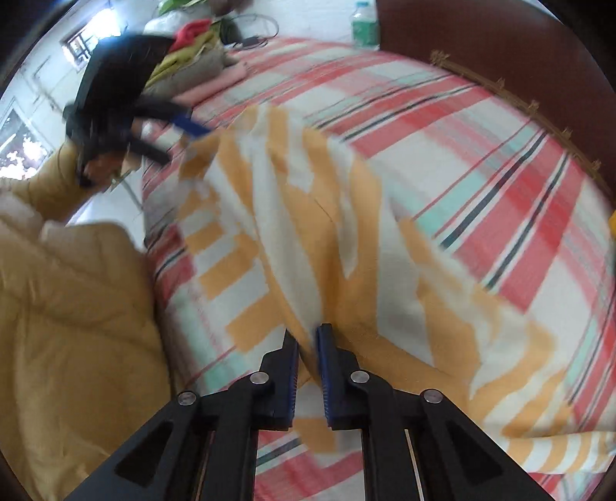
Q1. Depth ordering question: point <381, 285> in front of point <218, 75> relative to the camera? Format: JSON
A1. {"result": true}

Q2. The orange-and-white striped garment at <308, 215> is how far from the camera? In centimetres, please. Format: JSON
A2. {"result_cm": 13.9}

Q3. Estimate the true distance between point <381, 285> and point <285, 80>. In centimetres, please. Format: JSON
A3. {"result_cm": 41.5}

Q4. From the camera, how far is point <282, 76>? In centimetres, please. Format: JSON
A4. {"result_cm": 34.7}

